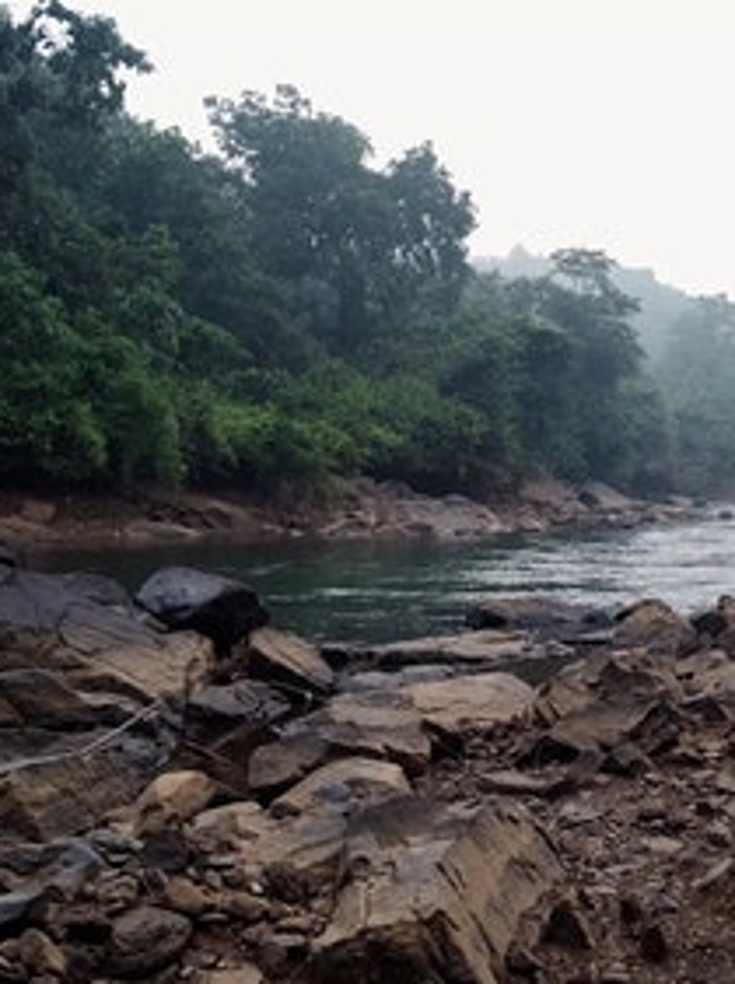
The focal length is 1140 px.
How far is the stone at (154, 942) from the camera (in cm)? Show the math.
Endpoints: (106, 941), (191, 940)
Physical size ≈ 31.3 cm
Size in the image = √((191 − 106)² + (941 − 940)²) = 85 px
Distance = focal length × physical size ÷ size in the image = 1140 × 31.3 ÷ 85 = 419.8 cm
